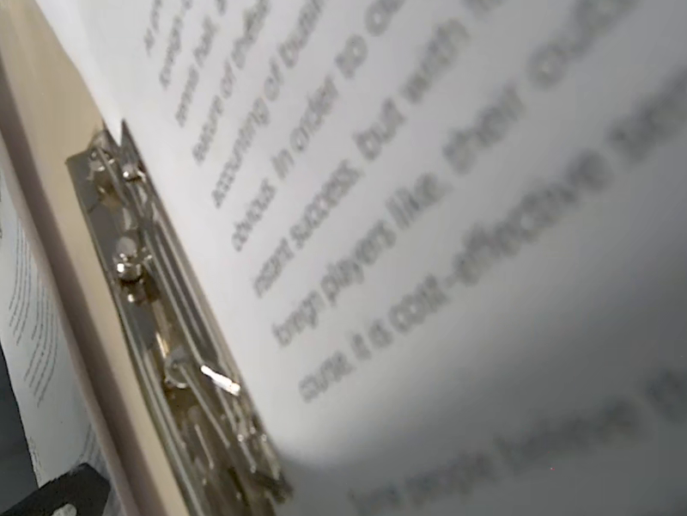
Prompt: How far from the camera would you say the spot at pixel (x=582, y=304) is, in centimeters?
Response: 5 cm.

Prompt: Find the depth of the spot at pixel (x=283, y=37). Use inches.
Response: 2 in or so.

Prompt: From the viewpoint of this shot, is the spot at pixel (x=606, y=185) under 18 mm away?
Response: no

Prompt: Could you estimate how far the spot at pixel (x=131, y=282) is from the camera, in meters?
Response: Close to 0.12 m.

